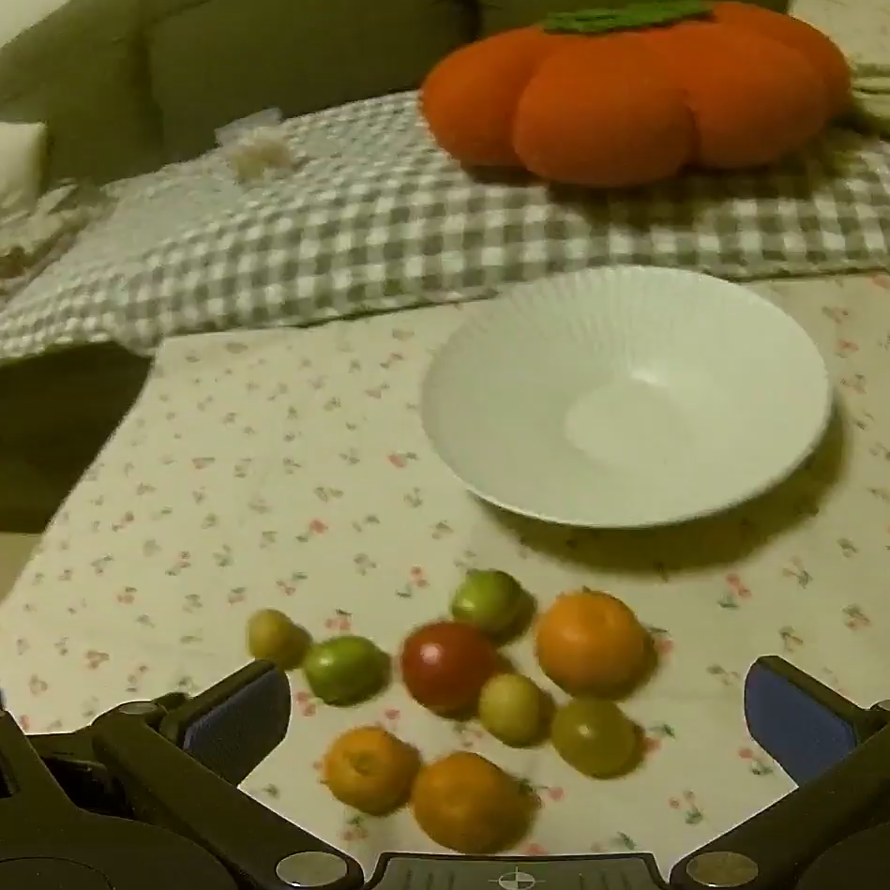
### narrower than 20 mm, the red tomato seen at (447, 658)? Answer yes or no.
no

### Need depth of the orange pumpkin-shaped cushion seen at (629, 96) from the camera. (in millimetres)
around 419 mm

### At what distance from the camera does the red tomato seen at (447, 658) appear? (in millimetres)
around 255 mm

